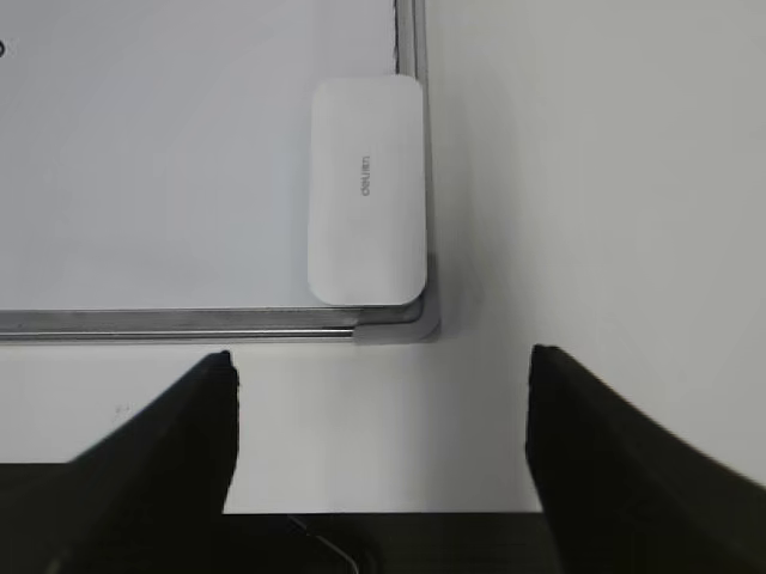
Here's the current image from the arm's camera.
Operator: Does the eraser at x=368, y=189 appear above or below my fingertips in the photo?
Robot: above
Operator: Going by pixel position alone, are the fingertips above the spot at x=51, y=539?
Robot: yes
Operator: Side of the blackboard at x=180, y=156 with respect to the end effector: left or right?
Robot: left
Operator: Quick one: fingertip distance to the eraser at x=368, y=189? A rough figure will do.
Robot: 8 inches
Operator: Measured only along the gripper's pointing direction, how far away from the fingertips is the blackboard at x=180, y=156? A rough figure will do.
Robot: 10 inches
